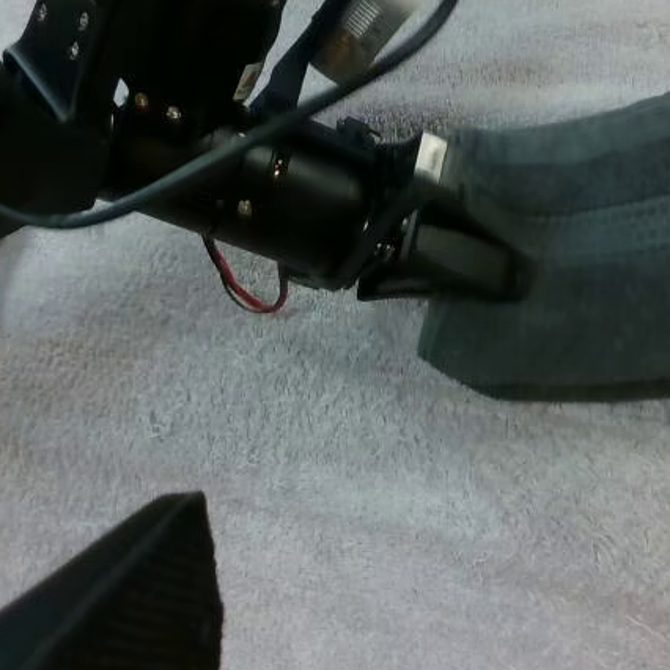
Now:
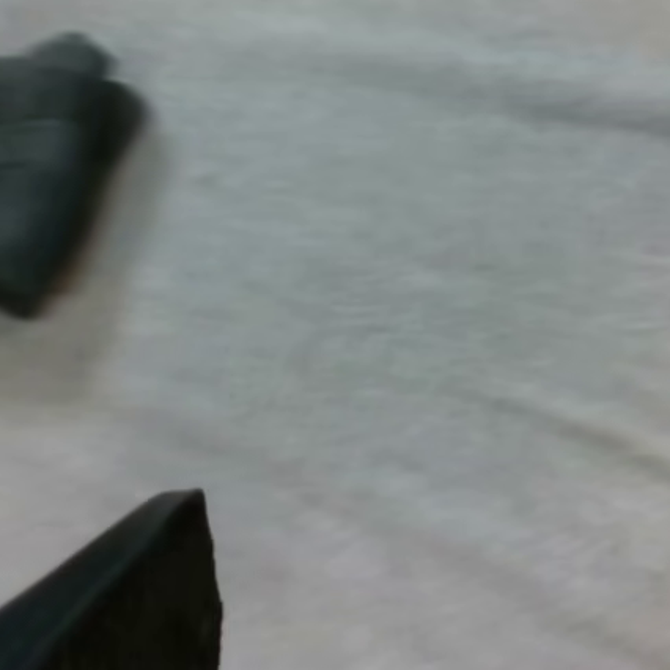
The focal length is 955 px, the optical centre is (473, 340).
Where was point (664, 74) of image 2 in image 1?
[508, 88]
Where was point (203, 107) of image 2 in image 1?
hidden
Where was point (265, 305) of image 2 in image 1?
[166, 335]
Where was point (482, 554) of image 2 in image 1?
[391, 527]
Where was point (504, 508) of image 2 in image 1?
[407, 482]
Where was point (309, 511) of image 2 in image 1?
[225, 516]
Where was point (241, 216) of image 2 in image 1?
[136, 257]
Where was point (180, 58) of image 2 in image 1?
hidden
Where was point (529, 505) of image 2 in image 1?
[429, 476]
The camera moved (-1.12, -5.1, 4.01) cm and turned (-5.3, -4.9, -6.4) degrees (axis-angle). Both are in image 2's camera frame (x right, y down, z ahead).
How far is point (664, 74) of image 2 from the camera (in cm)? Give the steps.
Match in image 1: (508, 88)
Lens distortion: small
Corrected for the turn = (508, 88) rotated by (5.3, 4.9, 6.4) degrees = (626, -1)
Parallax in y = -1 - 74 = -75 px
Pixels from centre = -1 - 340 = -341 px
Depth = (focal length * move down - pixels from centre * move ahead) / parallax = (955 * (-5.1) - (-341) * 4.01) / (-75) = (-4870.5 - (-1367.41)) / (-75) = -3503.09 / (-75) = 46.7 cm
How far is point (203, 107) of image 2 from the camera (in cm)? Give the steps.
Match in image 1: hidden, so can't triangulate
Depth ~ 55.8 cm
